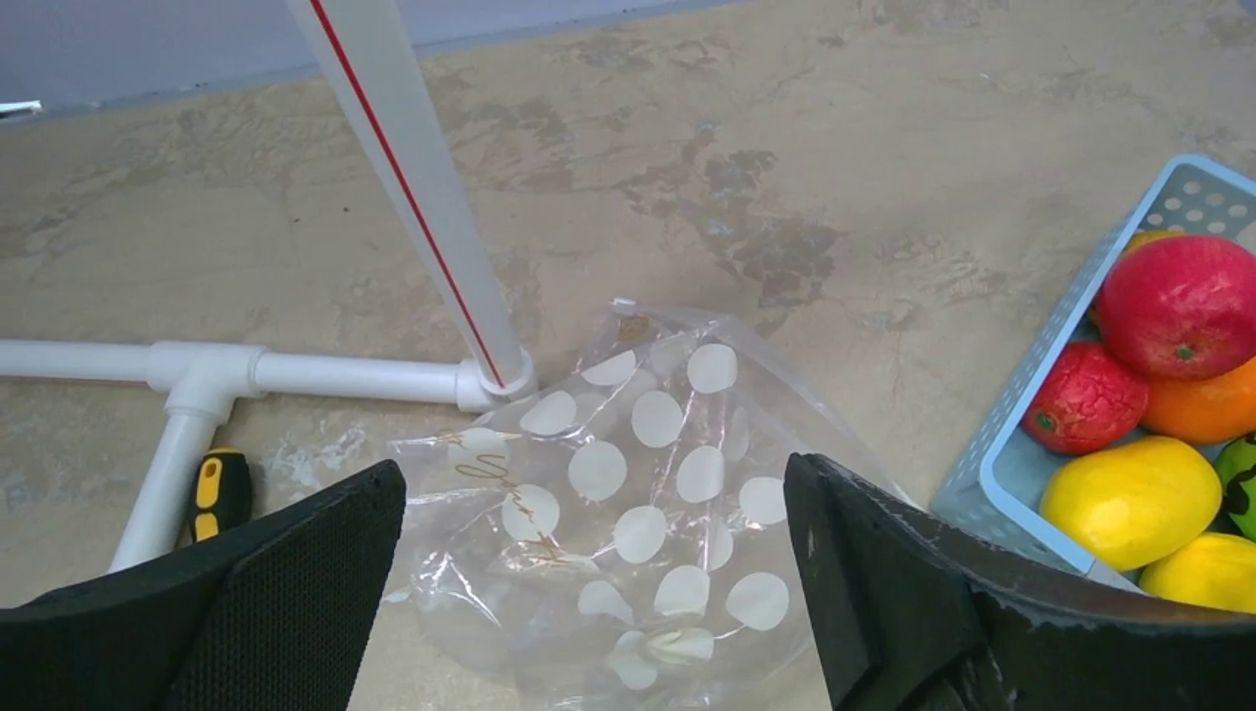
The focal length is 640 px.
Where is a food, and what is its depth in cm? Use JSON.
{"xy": [1087, 406], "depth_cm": 36.1}
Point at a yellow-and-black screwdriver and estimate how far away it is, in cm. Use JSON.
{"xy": [219, 510], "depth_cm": 35.7}
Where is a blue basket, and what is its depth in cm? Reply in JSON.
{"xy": [1201, 199], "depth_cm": 41.4}
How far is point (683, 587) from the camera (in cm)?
29.1
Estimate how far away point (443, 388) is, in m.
0.390
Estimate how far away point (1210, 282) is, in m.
0.317
